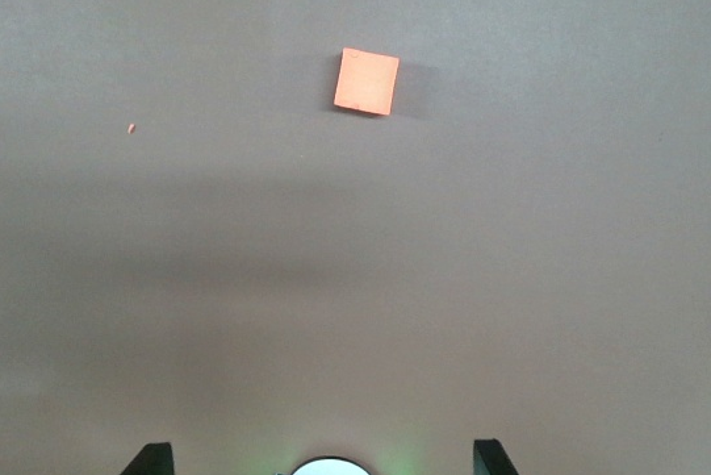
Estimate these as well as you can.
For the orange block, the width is 2.4 inches.
